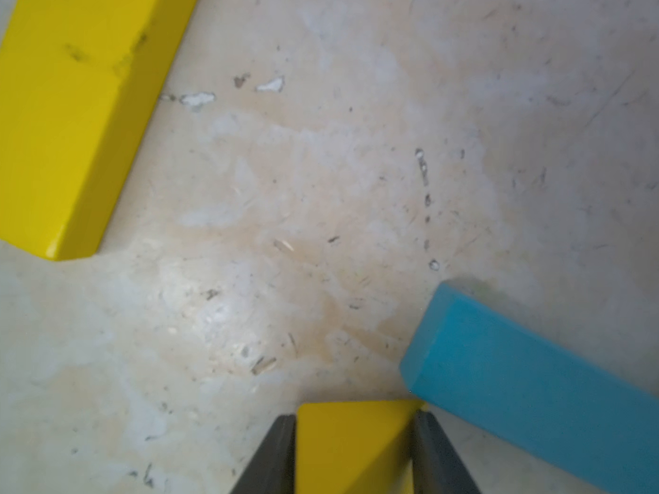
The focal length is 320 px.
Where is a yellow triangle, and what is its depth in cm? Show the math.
Position in the image: (374, 443)
Edges: (296, 452), (409, 452)
Size in pixels = 409 - 296 = 113 px
True size ~ 2.9 cm
Depth = focal length * true size / size in pixels = 320 * 2.9 / 113 = 8.2 cm
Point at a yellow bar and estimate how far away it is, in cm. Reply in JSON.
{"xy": [104, 9], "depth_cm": 7.4}
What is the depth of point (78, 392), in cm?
9.5
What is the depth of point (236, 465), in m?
0.099
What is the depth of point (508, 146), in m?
0.093
